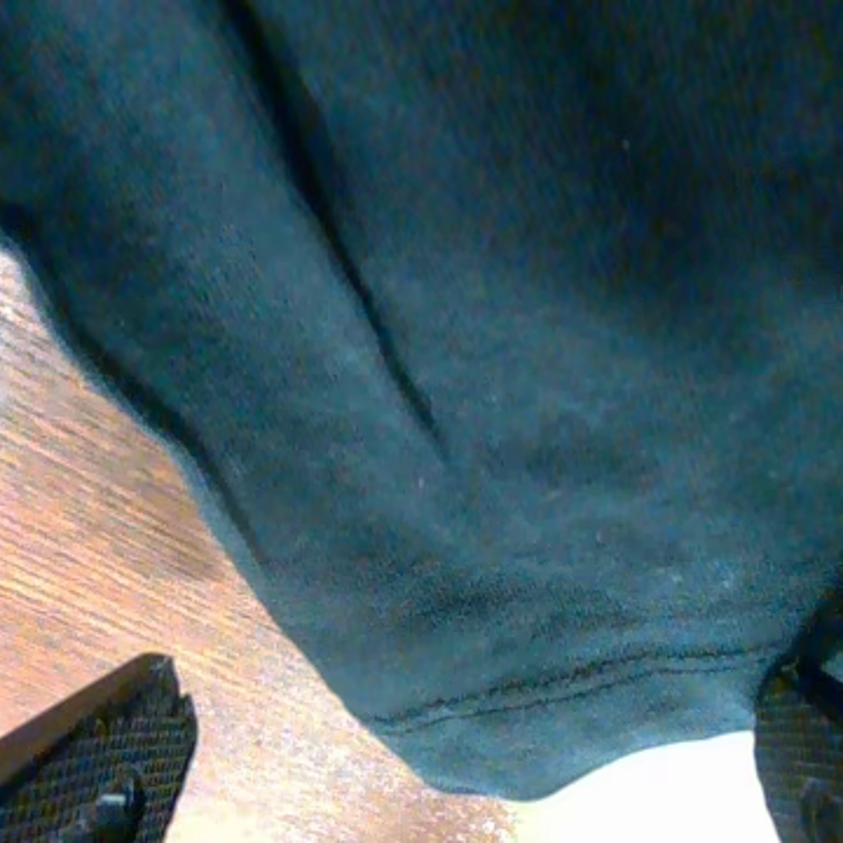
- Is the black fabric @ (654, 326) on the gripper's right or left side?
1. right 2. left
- 1
